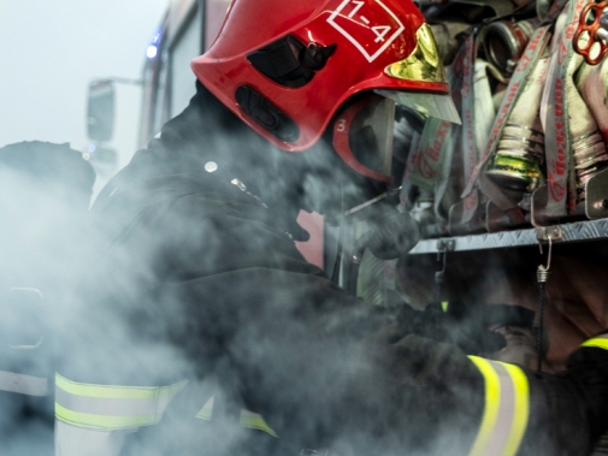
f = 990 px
The red firefighter helmet lies at roughly 1.4 m from the camera.
